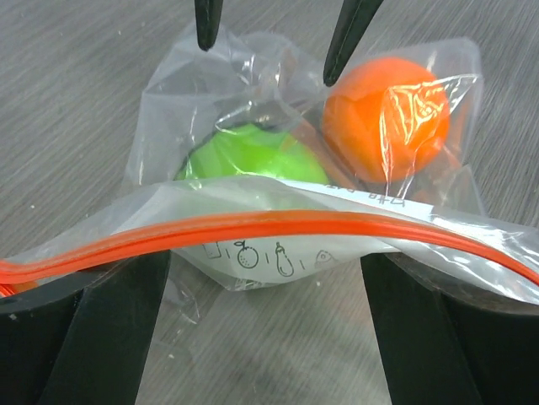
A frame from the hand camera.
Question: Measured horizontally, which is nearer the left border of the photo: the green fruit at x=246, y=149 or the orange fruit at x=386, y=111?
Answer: The green fruit.

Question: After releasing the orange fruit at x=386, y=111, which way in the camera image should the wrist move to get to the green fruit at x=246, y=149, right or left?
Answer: Left.

